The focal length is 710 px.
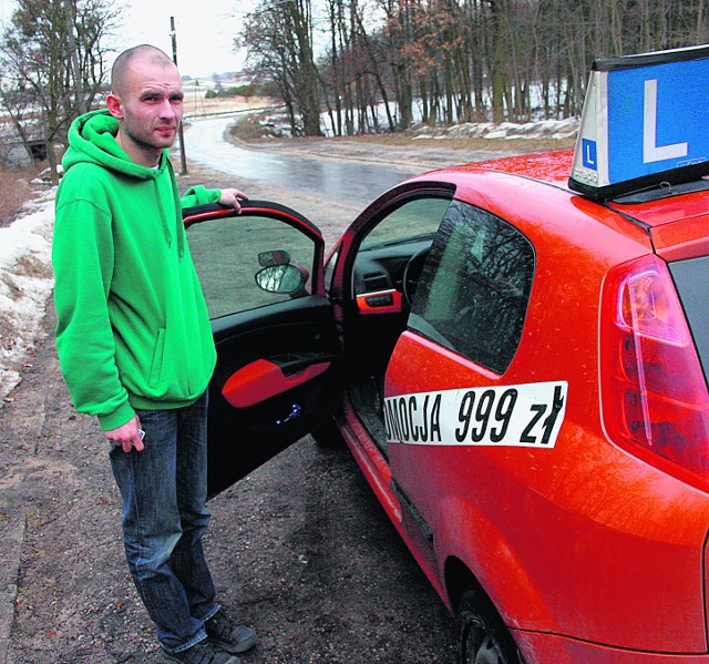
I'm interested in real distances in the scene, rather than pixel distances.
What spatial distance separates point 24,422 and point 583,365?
427cm

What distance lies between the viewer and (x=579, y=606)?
4.73 feet

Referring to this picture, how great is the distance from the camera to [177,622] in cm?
237

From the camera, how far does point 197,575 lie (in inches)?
99.8

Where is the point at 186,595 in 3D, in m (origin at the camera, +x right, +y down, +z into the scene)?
(-0.59, 0.93, 2.52)

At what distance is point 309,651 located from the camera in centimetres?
257

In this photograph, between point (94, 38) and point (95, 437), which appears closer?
point (95, 437)

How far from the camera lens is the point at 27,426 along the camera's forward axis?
15.5 feet

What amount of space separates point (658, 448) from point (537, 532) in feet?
1.08

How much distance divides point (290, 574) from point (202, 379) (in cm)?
118

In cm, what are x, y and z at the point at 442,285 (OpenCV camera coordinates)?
(28, -15, 227)

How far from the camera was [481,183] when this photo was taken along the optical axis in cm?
222

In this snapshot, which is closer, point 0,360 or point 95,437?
point 95,437

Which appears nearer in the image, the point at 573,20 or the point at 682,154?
the point at 682,154

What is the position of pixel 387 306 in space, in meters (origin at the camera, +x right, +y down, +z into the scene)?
(0.16, -0.12, 3.40)

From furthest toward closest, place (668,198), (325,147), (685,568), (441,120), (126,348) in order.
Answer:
1. (441,120)
2. (325,147)
3. (126,348)
4. (668,198)
5. (685,568)

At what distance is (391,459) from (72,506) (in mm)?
2014

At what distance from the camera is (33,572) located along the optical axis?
3.16m

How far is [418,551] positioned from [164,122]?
159 centimetres

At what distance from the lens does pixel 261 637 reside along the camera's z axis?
2.65 m

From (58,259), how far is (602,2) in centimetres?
2756

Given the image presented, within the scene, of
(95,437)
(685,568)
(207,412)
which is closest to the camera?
(685,568)

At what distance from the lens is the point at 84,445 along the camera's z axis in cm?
446
